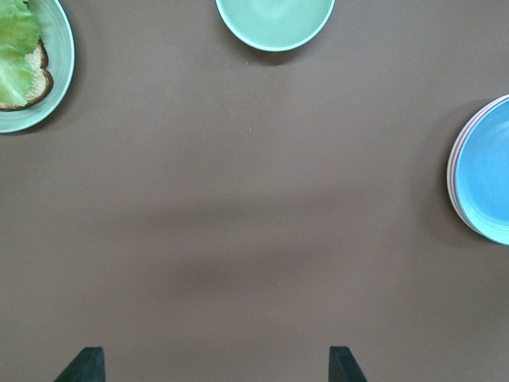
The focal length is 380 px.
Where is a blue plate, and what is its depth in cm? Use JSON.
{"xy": [504, 167], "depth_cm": 51.0}
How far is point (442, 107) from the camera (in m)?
0.496
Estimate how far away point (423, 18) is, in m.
0.472
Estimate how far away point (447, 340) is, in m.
0.567
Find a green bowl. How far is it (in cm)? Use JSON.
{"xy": [274, 10], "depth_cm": 45.6}
